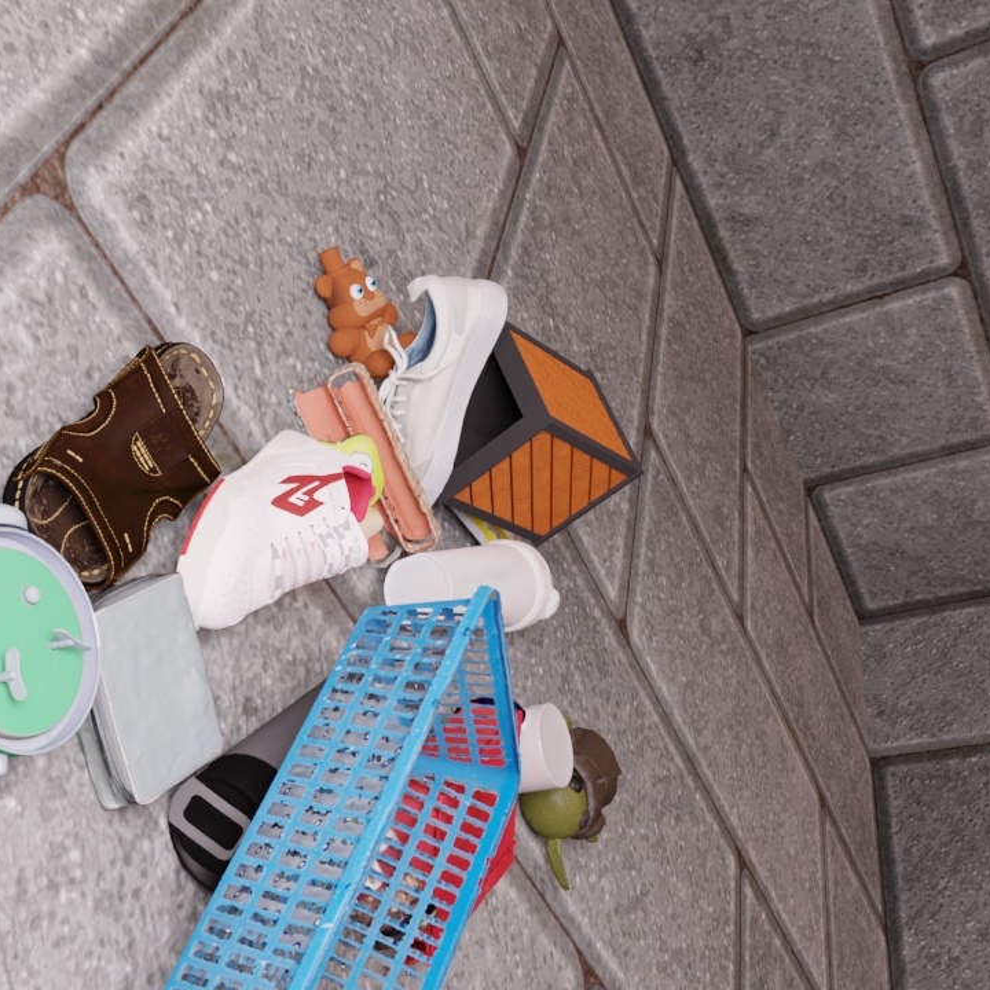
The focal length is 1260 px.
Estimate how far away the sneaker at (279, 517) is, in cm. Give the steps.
Opposite edges: (177, 565), (378, 470)
Physical size parallel to the image plane ≈ 16.3 cm
Size in pixels = √((378 − 177)² + (565 − 470)²) = 222 px
Depth = focal length × physical size / size in pixels = 1260 × 16.3 / 222 = 92.5 cm
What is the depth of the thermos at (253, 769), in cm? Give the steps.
Opposite edges: (330, 677), (208, 890)
Physical size parallel to the image plane ≈ 17.7 cm
Size in pixels = √((330 − 208)² + (890 − 677)²) = 245 px
Depth = focal length × physical size / size in pixels = 1260 × 17.7 / 245 = 91.0 cm
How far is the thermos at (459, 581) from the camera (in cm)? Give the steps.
Opposite edges: (385, 603), (551, 576)
Physical size parallel to the image plane ≈ 16.4 cm
Size in pixels = √((551 − 385)² + (603 − 576)²) = 168 px
Depth = focal length × physical size / size in pixels = 1260 × 16.4 / 168 = 123.0 cm
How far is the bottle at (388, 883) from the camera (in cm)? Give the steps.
Opposite edges: (452, 781), (384, 957)
Physical size parallel to the image plane ≈ 14.3 cm
Size in pixels = √((452 − 384)² + (957 − 781)²) = 189 px
Depth = focal length × physical size / size in pixels = 1260 × 14.3 / 189 = 95.3 cm
